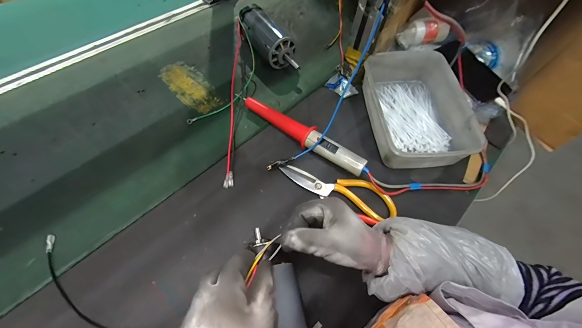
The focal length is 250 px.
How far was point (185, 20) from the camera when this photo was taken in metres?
0.569

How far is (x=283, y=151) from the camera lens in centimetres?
43.8

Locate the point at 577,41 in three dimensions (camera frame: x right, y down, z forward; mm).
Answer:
(435, -186, 385)

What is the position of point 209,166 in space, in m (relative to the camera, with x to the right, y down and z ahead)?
(-0.135, 0.004, 0.419)

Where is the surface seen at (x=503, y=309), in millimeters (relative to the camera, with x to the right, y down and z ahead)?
(189, 129, 225)

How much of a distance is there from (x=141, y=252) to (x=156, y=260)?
23mm

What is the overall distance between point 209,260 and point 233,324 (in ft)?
0.541

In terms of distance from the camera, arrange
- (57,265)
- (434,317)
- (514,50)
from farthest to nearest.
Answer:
(514,50), (57,265), (434,317)

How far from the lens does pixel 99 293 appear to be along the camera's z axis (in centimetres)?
31.4

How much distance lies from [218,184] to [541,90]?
22.99 inches

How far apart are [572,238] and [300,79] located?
1.483 metres

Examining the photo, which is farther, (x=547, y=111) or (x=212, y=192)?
(x=547, y=111)

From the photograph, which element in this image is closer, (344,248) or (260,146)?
(344,248)

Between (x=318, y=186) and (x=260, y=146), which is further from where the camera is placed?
(x=260, y=146)

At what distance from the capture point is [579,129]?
0.421 metres

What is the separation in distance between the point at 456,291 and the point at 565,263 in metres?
1.522

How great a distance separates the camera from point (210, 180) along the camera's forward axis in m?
0.405

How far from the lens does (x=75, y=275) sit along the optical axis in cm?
32.2

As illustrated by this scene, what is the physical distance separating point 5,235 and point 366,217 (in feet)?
1.692

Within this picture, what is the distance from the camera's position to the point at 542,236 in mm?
1200

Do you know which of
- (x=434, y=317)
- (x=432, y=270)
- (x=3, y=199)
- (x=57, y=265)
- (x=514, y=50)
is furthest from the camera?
(x=514, y=50)

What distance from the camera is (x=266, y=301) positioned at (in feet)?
0.794

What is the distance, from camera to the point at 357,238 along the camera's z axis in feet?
0.881
